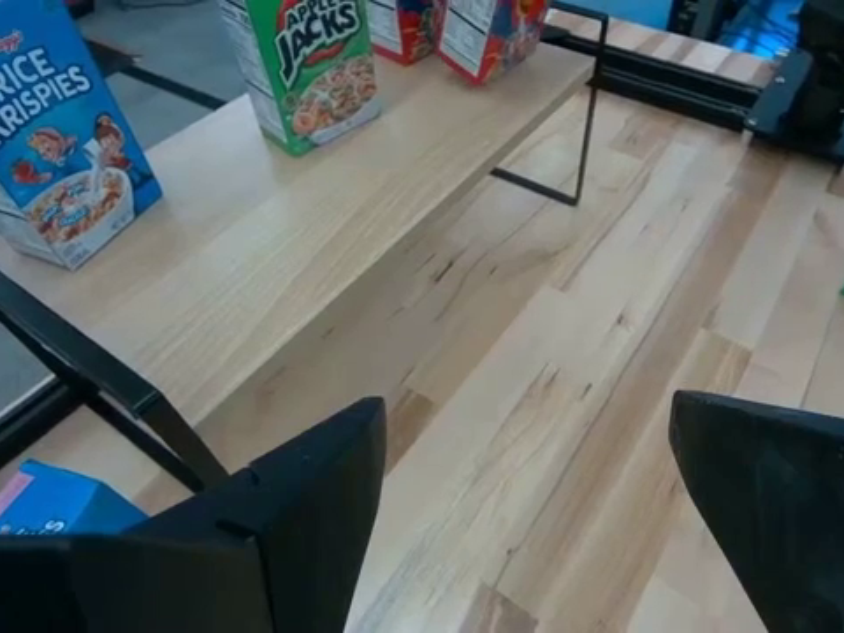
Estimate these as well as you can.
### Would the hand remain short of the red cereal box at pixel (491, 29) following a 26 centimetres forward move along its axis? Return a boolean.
true

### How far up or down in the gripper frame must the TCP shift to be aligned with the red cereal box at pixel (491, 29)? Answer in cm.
up by 11.2 centimetres

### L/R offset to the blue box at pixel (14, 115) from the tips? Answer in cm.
left by 21.6 centimetres

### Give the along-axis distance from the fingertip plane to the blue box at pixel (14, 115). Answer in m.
~0.171 metres

